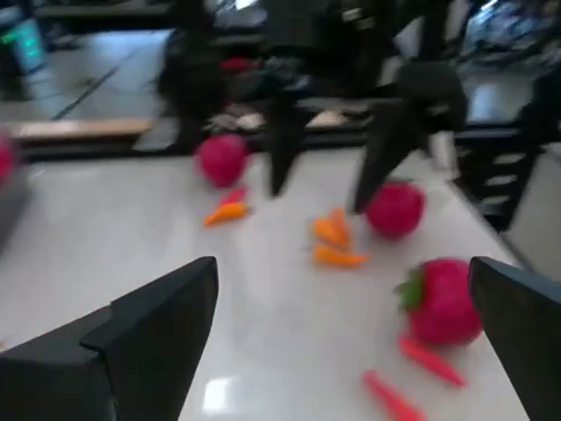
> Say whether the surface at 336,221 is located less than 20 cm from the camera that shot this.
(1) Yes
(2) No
2
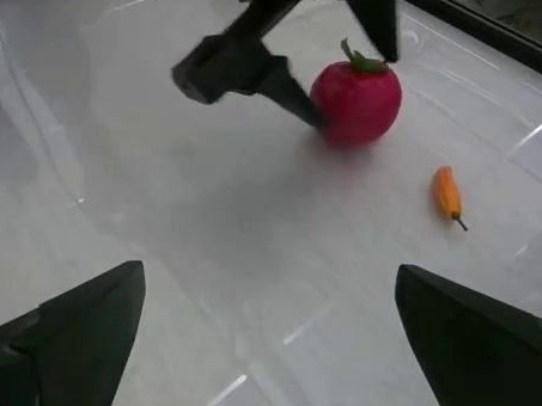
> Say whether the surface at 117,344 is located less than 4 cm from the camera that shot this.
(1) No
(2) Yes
1
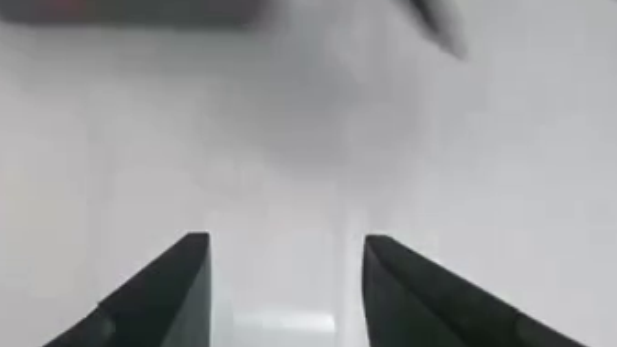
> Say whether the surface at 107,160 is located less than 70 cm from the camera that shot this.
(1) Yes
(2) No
1
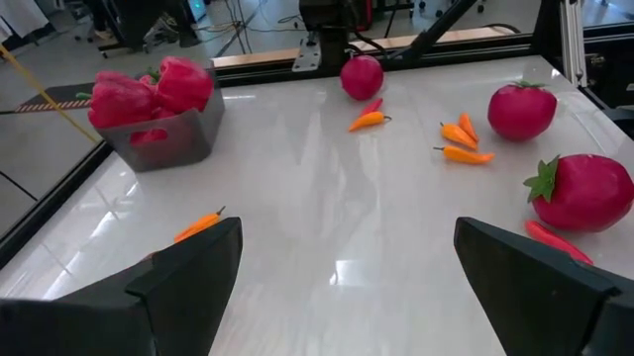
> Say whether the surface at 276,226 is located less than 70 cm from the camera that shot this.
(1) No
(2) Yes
2
